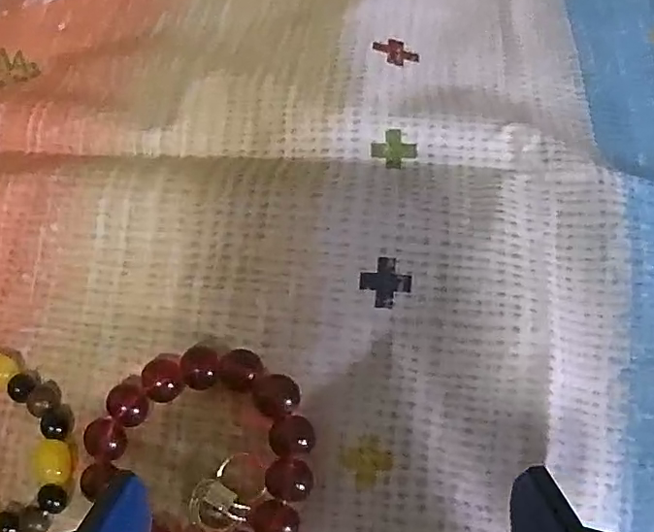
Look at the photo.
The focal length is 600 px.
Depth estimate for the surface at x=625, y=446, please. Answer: 16.4 centimetres
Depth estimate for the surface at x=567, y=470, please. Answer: 16.0 centimetres
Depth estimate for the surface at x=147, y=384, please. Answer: 17.3 centimetres
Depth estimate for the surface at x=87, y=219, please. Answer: 20.6 centimetres
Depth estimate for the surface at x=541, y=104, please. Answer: 23.0 centimetres
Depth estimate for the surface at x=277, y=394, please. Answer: 17.1 centimetres
